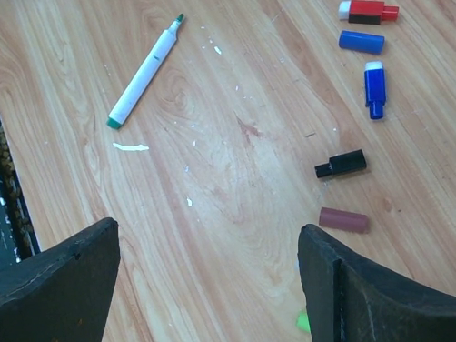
Depth to the blue cap at (361, 42), please. Approximately 27.6 centimeters
How far forward is the pen at (137, 85), measured from the fingertips along where the gripper points? Approximately 18.7 centimeters
Compute the lateral displacement of the blue cap at (361, 42) from the center of the fingertips. Right: 10.4 centimeters
